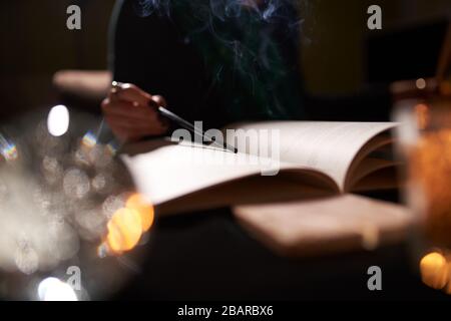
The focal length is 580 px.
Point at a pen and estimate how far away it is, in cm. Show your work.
Location: (183, 123)
Endpoints: (112, 83), (236, 152)
Apparent size = sqrt((236 - 112)^2 + (152 - 83)^2) = 142 px
Real size: about 14.0 cm
Distance = focal length * real size / apparent size = 580 * 14.0 / 142 = 57.2 cm
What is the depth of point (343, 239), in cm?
36.5
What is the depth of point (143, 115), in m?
0.604
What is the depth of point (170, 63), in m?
0.735
